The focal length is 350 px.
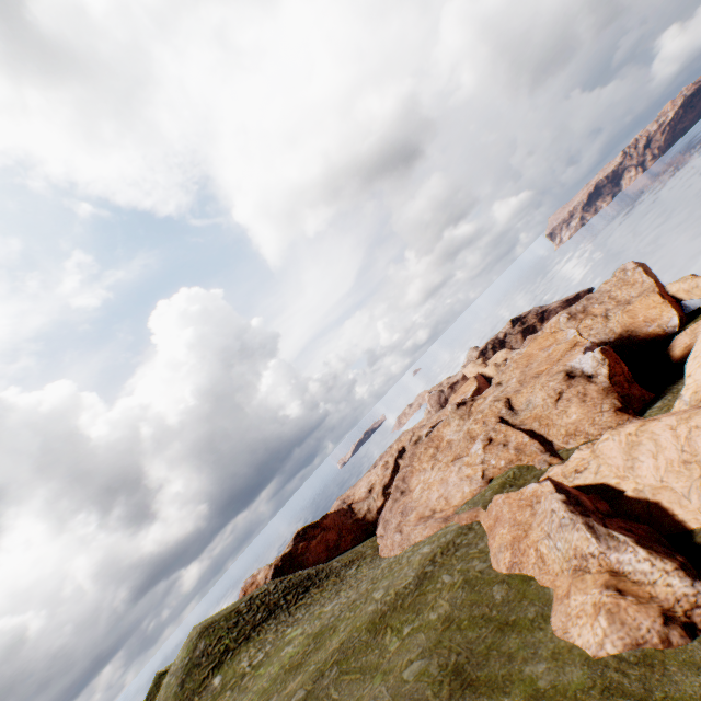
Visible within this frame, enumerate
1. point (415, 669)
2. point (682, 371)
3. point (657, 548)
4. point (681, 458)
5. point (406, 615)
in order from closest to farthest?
point (657, 548) → point (415, 669) → point (681, 458) → point (406, 615) → point (682, 371)

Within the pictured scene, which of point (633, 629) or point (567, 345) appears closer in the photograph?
point (633, 629)

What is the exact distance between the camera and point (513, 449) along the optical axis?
116 ft

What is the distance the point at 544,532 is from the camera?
59.0 feet

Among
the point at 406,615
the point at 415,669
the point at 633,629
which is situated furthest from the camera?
the point at 406,615

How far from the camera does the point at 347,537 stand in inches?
2298

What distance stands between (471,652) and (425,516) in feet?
78.7

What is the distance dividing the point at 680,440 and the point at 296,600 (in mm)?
37585

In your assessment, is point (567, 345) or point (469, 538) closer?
point (469, 538)

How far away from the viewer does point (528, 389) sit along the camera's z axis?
41562 millimetres

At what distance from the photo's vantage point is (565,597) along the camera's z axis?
14.5m

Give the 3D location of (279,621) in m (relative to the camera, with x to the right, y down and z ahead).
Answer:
(-7.11, 27.29, 35.28)

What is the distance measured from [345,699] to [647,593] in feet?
47.5

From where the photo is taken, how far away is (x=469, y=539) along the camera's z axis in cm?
2556

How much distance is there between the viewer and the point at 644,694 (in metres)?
9.50

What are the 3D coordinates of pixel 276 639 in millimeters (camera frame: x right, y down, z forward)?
(-6974, 27225, 33062)

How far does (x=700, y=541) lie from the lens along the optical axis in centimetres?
1369

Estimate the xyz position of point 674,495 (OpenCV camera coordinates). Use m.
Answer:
(15.02, 6.73, 16.27)

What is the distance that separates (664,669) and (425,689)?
8.27m

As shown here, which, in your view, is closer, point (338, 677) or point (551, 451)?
point (338, 677)

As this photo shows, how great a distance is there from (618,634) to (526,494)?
11.9 meters

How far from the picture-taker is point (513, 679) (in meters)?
12.3

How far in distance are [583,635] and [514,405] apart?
1287 inches
